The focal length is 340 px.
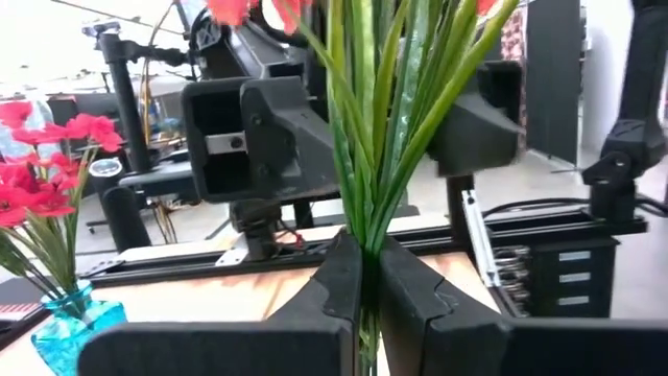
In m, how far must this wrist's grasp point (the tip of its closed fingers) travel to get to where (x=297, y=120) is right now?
0.064

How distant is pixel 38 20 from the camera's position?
14.563 feet

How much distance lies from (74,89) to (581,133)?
20.585 feet

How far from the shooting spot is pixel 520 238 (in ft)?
1.841

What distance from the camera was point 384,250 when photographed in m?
0.093

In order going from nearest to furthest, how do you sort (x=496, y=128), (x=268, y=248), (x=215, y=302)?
(x=496, y=128)
(x=215, y=302)
(x=268, y=248)

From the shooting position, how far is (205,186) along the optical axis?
17.9 cm

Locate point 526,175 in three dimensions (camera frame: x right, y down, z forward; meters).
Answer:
(1.939, -0.154, 3.437)

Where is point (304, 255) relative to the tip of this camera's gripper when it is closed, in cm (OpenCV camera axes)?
(-6.9, 9.7, 50.1)

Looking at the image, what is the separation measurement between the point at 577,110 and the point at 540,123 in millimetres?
485

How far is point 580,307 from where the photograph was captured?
0.566 m

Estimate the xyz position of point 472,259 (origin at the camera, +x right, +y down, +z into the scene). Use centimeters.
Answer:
(21.7, 11.0, 54.1)

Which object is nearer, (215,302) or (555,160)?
(215,302)

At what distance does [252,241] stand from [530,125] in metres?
4.217

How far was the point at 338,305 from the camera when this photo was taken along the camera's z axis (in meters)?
0.063

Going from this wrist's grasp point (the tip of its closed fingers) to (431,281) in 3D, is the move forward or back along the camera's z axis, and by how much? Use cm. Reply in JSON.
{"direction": "back", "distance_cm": 3.6}

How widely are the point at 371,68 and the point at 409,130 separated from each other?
0.021 m

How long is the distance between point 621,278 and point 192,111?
2.351m

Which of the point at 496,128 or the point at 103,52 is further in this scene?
the point at 103,52

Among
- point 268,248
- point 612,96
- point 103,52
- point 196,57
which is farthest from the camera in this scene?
point 612,96

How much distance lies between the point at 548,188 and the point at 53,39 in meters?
6.324

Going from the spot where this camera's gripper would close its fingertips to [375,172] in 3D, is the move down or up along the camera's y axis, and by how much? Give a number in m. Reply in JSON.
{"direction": "up", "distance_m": 0.024}

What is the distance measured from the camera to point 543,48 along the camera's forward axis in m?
3.603

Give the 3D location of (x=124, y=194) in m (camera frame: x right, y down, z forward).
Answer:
(-0.891, 0.016, 1.407)

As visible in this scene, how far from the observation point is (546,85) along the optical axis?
11.936 ft

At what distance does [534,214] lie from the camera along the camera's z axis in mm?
619
